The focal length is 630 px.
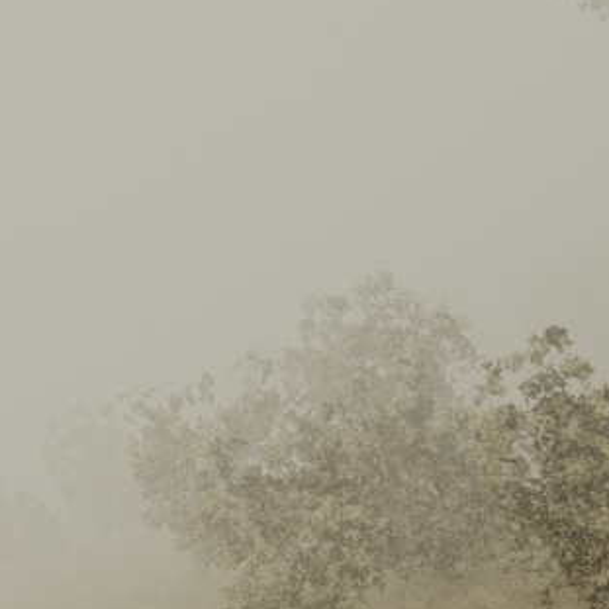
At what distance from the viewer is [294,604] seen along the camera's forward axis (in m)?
10.2

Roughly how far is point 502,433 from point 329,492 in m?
3.11

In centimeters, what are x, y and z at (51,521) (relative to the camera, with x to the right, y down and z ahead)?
(-1170, 1057, 3084)

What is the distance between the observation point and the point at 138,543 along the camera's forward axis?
30497 millimetres

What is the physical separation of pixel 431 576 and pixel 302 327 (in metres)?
8.86

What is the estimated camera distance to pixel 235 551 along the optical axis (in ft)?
30.9

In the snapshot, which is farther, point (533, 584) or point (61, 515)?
point (61, 515)

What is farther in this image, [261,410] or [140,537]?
[140,537]

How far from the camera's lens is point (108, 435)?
32147mm

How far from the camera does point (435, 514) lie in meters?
11.3

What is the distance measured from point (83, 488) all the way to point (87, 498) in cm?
53

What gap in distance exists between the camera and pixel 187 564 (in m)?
21.8

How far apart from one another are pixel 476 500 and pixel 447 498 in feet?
4.02

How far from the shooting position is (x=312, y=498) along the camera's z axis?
9.73m

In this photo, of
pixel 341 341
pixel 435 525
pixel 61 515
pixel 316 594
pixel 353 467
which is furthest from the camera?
pixel 61 515

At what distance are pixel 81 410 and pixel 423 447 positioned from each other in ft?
86.0

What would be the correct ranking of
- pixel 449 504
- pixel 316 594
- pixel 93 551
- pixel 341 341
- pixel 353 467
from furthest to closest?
pixel 93 551, pixel 341 341, pixel 449 504, pixel 353 467, pixel 316 594

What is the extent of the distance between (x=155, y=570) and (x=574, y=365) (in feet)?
60.1

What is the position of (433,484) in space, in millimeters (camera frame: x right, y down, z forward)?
(2368, 3342, 10880)
